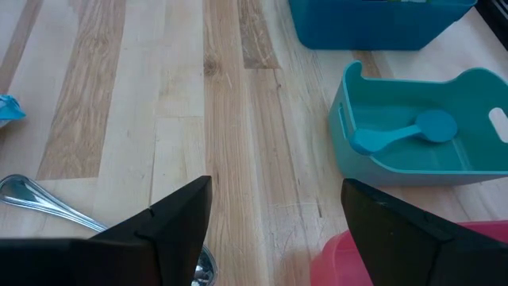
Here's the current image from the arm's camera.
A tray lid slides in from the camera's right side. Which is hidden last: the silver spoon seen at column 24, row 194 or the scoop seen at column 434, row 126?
the silver spoon
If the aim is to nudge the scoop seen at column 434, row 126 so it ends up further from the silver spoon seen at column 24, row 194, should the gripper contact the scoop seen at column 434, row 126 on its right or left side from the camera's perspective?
left
